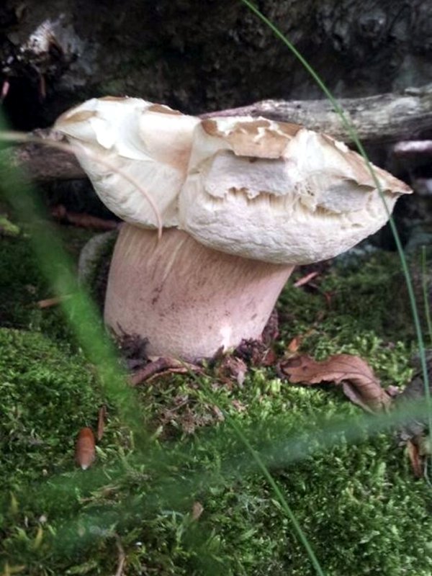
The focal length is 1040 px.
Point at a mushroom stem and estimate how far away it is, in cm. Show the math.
Location: (188, 293)
Edges: (109, 281), (273, 306)
Size in pixels = sqrt((273 - 109)^2 + (306 - 281)^2) = 166 px
Physical size: about 6.2 cm
Depth = focal length * physical size / size in pixels = 1040 * 6.2 / 166 = 38.8 cm
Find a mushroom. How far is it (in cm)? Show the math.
Location: (219, 217)
Edges: (121, 217), (409, 191)
Size in pixels = sqrt((409 - 121)^2 + (217 - 191)^2) = 289 px
Physical size: about 10.0 cm
Depth = focal length * physical size / size in pixels = 1040 * 10.0 / 289 = 36.0 cm
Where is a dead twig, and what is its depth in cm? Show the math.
Location: (161, 369)
Edges: (129, 376), (198, 366)
Size in pixels = sqrt((198 - 129)^2 + (376 - 366)^2) = 70 px
Physical size: about 2.6 cm
Depth = focal length * physical size / size in pixels = 1040 * 2.6 / 70 = 38.6 cm
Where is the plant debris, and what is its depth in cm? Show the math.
Location: (340, 374)
Edges: (283, 360), (389, 396)
Size in pixels = sqrt((389 - 283)^2 + (396 - 360)^2) = 112 px
Physical size: about 4.3 cm
Depth = focal length * physical size / size in pixels = 1040 * 4.3 / 112 = 39.9 cm
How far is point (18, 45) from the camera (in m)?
0.442
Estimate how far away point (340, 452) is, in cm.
35.8
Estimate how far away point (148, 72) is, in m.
0.487
